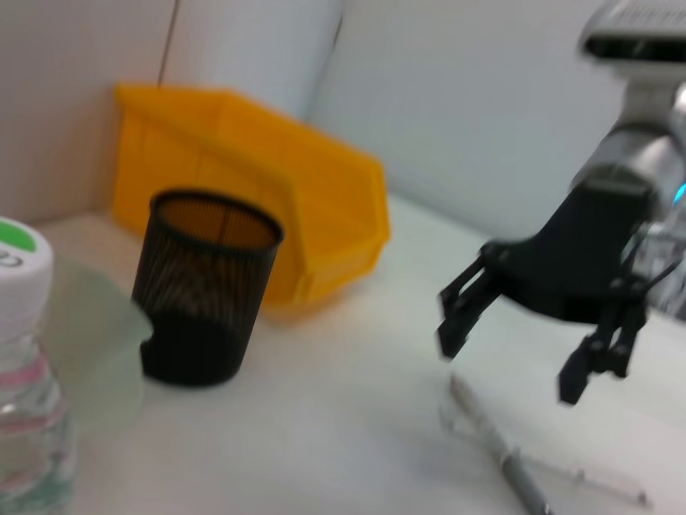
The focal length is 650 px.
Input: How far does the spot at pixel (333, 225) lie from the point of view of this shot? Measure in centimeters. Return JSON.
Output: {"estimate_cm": 59.0}
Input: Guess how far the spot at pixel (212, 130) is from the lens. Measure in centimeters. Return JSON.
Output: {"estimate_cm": 63.0}
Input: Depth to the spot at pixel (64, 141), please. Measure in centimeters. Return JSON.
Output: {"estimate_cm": 50.6}
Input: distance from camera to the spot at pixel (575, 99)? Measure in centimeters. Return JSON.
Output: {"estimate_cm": 80.7}
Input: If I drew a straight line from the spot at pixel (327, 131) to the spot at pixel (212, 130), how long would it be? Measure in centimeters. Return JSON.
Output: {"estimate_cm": 34.3}
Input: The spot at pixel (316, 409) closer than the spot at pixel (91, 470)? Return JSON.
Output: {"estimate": false}
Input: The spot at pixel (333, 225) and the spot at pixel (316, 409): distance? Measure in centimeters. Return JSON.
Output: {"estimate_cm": 21.0}
